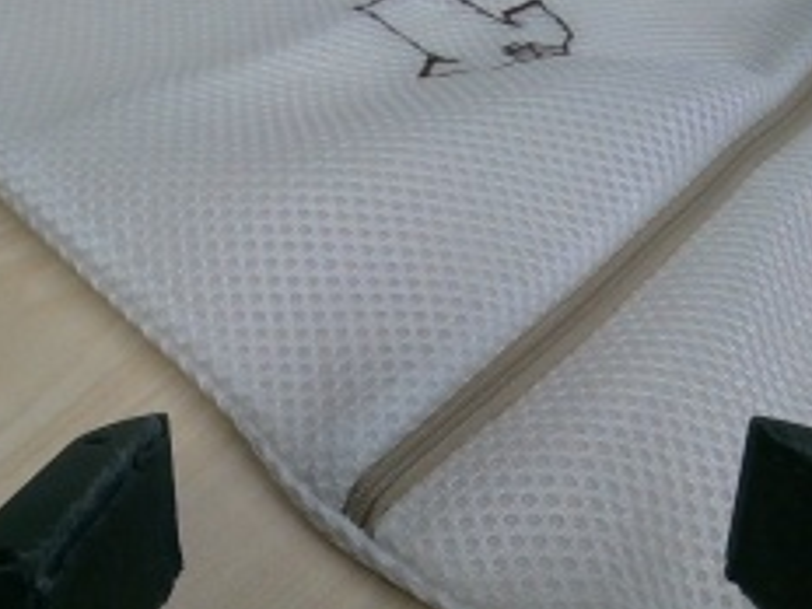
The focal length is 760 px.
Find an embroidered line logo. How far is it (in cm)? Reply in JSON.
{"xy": [467, 36], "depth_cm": 23.6}
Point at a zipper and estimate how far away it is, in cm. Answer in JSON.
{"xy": [565, 327], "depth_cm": 17.7}
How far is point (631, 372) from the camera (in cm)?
17.1
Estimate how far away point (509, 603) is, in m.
0.14
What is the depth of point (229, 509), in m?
0.15
